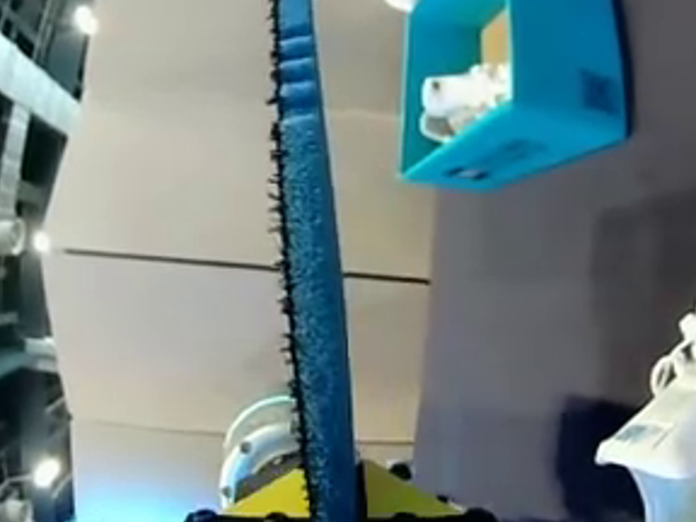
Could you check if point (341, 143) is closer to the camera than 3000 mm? yes
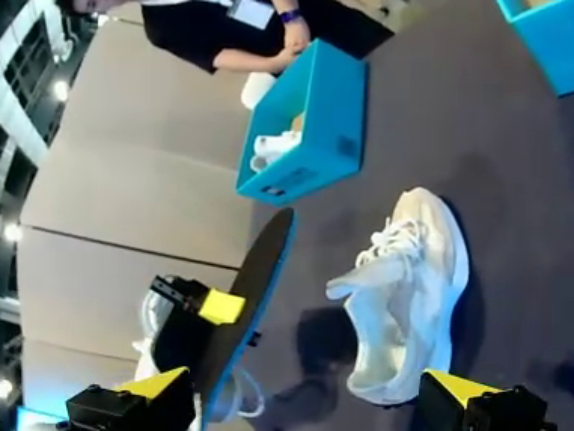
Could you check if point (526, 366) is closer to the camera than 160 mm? no
